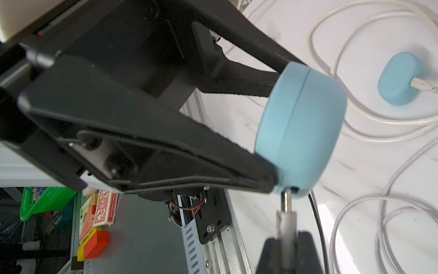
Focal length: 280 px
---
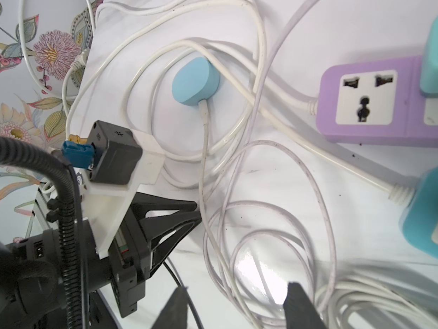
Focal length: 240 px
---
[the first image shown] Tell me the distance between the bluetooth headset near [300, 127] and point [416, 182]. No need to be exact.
~10 inches
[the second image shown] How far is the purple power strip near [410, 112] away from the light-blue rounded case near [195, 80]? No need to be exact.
~8 inches
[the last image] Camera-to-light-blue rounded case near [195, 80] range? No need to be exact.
About 11 inches.
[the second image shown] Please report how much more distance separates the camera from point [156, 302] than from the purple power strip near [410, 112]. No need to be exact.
Point [156, 302] sits 6 inches further back.
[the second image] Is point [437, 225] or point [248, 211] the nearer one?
Point [437, 225] is closer.
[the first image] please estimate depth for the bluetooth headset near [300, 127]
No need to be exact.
The bluetooth headset near [300, 127] sits about 3 inches away.
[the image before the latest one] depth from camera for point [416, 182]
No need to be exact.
About 11 inches from the camera.
